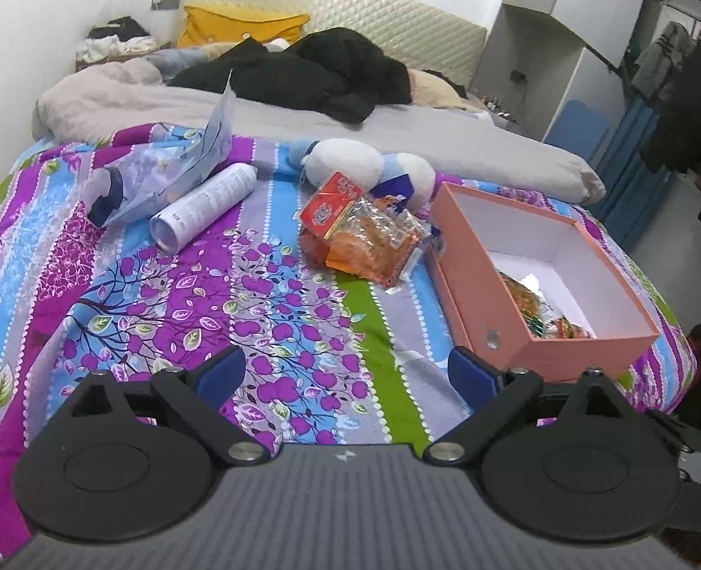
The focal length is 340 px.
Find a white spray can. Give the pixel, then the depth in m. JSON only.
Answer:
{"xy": [203, 203], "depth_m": 0.432}

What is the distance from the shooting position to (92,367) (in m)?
0.264

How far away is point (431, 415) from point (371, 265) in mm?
220

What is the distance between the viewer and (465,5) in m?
1.509

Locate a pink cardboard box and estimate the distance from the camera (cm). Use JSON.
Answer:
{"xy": [553, 345], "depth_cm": 30.4}

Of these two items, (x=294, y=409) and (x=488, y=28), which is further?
(x=488, y=28)

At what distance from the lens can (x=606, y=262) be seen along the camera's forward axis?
50.6 cm

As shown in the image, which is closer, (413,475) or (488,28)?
(413,475)

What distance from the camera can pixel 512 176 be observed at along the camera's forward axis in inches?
32.41

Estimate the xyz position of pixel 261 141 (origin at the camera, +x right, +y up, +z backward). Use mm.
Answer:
(-169, 271, -593)

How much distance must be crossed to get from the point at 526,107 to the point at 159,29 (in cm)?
239.5

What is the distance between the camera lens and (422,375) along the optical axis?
1.245 ft

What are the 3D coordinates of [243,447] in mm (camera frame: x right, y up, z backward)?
(-22, -33, -62)

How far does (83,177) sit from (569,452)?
686 millimetres

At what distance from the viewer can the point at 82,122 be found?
49.7 cm

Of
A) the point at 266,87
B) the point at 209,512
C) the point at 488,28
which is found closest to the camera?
the point at 209,512

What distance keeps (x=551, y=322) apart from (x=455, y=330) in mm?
201

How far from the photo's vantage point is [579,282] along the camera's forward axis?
0.572 meters

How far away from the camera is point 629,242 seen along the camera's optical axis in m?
1.926
